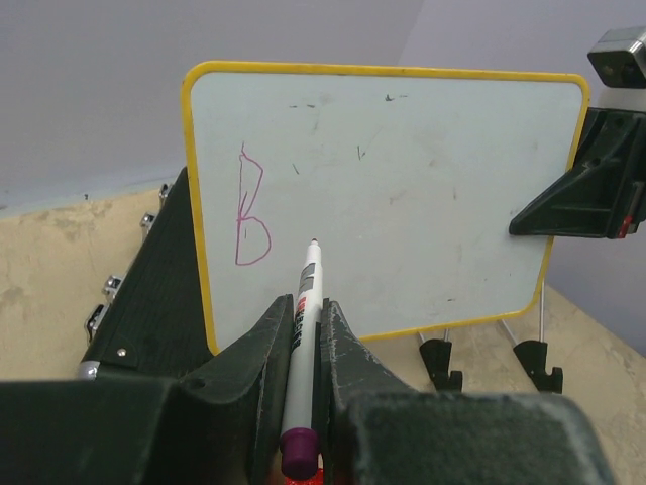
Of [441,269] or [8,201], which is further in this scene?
[8,201]

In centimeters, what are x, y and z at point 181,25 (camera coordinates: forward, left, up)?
(45.3, 17.3, 25.6)

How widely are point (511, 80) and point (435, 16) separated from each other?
55.8 centimetres

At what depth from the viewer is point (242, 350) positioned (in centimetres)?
9.1

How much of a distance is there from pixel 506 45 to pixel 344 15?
0.939ft

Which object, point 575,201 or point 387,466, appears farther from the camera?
point 575,201

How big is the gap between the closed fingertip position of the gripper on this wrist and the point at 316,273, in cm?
2.8

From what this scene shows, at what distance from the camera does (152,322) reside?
1.003ft

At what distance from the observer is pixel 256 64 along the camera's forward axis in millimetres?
228

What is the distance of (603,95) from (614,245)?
0.41m

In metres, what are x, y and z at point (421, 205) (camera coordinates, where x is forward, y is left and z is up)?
(0.298, -0.069, 0.030)

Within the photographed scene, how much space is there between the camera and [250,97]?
0.777ft

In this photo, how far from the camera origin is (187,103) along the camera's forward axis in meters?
0.23

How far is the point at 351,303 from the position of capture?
312 mm

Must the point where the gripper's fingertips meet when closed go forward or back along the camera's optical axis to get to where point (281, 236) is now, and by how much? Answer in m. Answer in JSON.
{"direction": "forward", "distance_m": 0.127}

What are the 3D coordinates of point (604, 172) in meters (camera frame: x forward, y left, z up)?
(0.304, -0.215, 0.057)

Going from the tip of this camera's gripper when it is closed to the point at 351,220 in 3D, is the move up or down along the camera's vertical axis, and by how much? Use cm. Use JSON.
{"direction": "up", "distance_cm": 4.3}

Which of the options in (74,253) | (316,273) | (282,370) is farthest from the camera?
(74,253)

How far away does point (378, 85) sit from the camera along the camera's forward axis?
25.4 centimetres

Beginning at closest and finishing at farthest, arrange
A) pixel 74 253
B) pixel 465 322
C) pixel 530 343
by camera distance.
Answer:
pixel 465 322, pixel 74 253, pixel 530 343

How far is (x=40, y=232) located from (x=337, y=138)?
0.34 meters

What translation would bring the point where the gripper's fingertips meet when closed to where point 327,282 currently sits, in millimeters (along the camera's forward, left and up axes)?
(150, -7, -3)

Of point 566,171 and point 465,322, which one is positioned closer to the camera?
point 566,171

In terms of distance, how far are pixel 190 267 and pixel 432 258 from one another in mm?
215

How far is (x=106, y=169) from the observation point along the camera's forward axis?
0.50 meters

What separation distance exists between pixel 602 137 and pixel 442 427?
35.8 cm

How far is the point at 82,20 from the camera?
382mm
